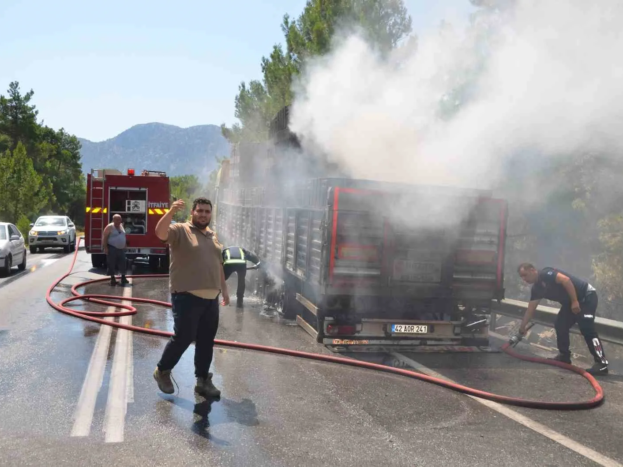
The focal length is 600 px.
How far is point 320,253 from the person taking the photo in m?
7.72

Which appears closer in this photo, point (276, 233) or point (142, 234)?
point (276, 233)

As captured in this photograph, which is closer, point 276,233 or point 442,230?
point 442,230

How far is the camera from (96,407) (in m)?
4.94

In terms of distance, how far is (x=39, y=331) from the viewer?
820cm

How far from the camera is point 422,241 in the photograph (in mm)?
7739

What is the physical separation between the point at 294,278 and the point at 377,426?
4.77 meters

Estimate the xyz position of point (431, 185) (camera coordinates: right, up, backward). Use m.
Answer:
(1.53, 0.61, -7.72)

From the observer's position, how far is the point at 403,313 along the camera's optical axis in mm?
8094

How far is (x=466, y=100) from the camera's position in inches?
397

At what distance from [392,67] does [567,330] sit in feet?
27.9

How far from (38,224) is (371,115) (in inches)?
766

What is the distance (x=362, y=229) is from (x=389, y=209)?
1.42ft

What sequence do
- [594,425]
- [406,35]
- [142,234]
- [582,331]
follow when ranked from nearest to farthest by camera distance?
[594,425]
[582,331]
[142,234]
[406,35]

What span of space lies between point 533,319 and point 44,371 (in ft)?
21.5

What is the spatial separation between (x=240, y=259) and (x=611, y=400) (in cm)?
666

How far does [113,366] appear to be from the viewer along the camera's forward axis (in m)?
6.36

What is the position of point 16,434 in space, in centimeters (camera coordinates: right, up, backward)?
(-212, -144, -427)

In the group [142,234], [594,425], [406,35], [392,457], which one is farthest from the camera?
[406,35]

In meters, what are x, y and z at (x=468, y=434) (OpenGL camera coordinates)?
(1.22, -1.56, -4.71)

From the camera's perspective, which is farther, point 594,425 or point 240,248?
point 240,248

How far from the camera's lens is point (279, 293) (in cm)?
1055

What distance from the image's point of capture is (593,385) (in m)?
6.29
